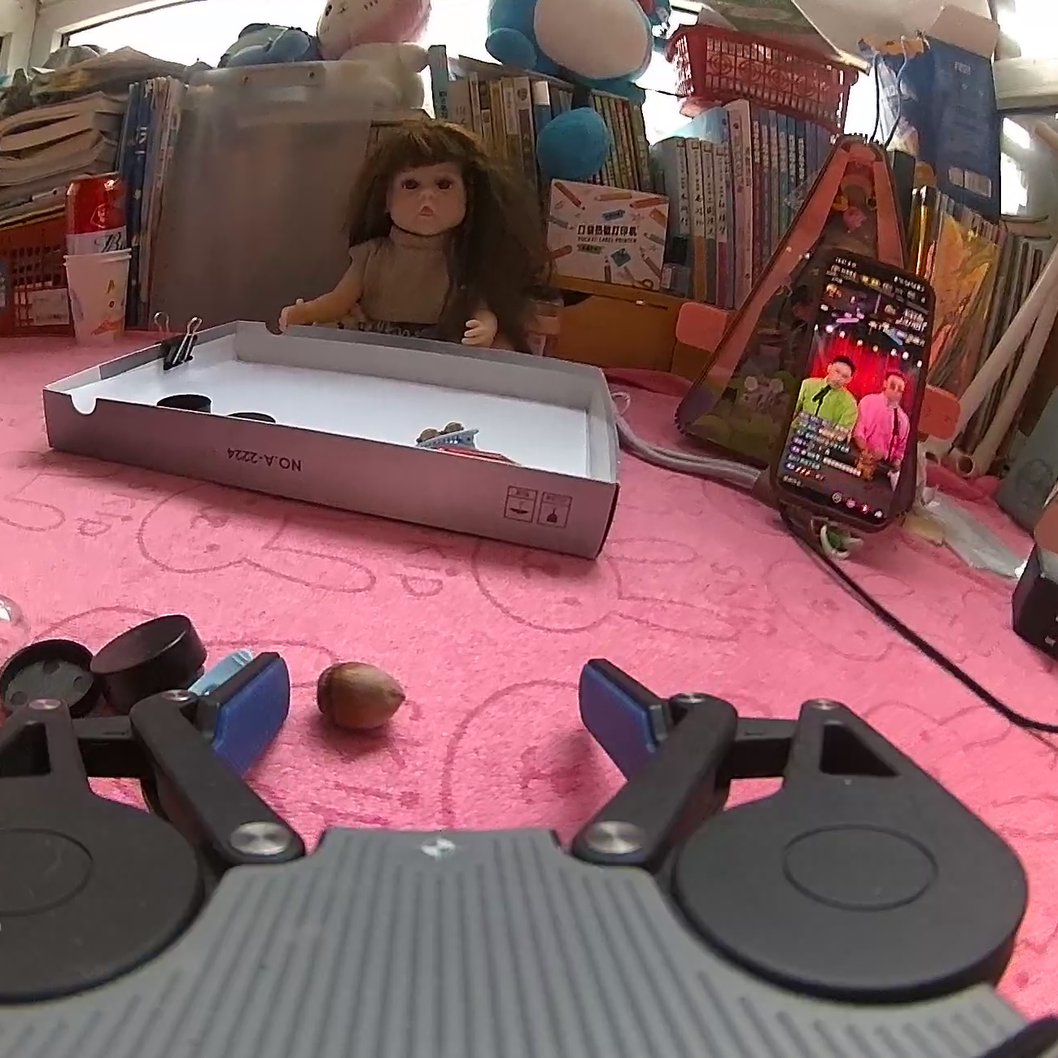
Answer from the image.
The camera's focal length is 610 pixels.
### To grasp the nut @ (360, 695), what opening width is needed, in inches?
0.9

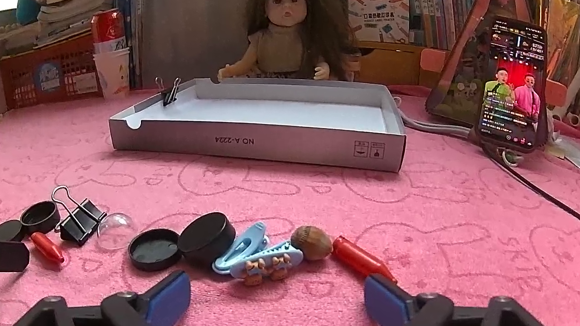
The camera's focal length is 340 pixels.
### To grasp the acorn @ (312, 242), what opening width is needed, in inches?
0.9

